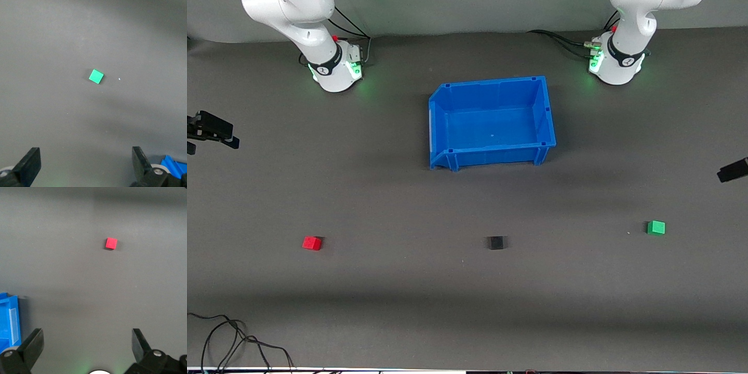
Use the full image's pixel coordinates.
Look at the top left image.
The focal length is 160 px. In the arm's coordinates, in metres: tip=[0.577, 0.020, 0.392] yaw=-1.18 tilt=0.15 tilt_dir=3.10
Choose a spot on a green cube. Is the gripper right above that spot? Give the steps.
Green cube: at (96, 76)
Going straight down, the gripper lands at: (100, 90)
Error right in the picture ≈ -0.013 m
Error up in the picture ≈ 0.050 m
Picture right, in the arm's axes = (cos(yaw), sin(yaw)) = (cos(-1.18), sin(-1.18)) = (0.381, -0.925)
Picture up, in the arm's axes = (-sin(yaw), cos(yaw)) = (0.925, 0.381)
Move = error right × picture right + error up × picture up = -0.013 × (0.381, -0.925) + 0.050 × (0.925, 0.381) = (0.041, 0.031) m
Target = tip + move = (0.577, 0.020) + (0.041, 0.031) = (0.618, 0.051) m
Length of the move = √(0.041² + 0.031²) = 0.051 m
Lined up (within 0.02 m)? 0.051 ≥ 0.02, so no
